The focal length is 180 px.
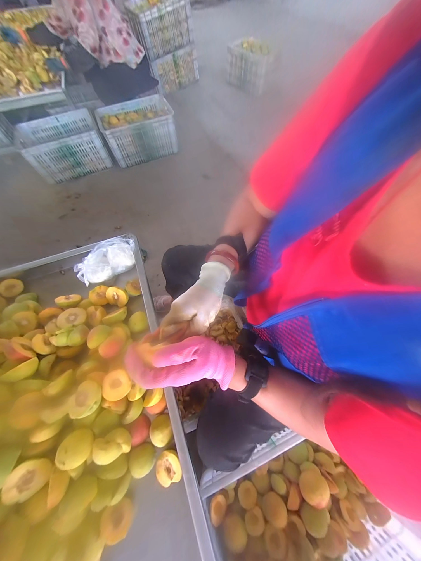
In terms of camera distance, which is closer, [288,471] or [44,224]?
[288,471]

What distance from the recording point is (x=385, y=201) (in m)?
0.144

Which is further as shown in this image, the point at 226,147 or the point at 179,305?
the point at 226,147

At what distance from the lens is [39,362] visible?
0.431 meters

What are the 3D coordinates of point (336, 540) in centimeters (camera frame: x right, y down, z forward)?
(34.5, 71.1, 49.8)

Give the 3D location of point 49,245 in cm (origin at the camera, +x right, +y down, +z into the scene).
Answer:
(-104.0, -22.5, 117.7)

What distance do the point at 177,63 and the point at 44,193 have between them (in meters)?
1.800

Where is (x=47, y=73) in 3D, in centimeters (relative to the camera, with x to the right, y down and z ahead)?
(-107.5, -136.8, 120.0)

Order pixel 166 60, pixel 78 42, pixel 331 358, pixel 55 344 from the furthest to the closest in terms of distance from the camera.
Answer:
1. pixel 166 60
2. pixel 78 42
3. pixel 55 344
4. pixel 331 358

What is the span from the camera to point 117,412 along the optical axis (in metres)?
0.400

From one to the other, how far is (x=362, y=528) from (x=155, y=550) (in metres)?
0.593

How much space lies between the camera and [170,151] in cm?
147.8

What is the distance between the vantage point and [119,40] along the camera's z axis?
124.4cm

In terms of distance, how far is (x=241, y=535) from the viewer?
0.498 meters

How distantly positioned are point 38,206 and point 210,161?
1392mm

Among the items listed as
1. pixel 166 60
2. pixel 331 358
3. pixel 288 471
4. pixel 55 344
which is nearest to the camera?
pixel 331 358

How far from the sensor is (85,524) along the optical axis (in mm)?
345

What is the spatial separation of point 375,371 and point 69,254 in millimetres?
769

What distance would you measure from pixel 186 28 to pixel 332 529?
330.5 centimetres

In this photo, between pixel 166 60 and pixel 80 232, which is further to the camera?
pixel 166 60

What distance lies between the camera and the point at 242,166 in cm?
182.1

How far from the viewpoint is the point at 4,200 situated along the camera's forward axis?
120.0cm

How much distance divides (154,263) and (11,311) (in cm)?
65.5
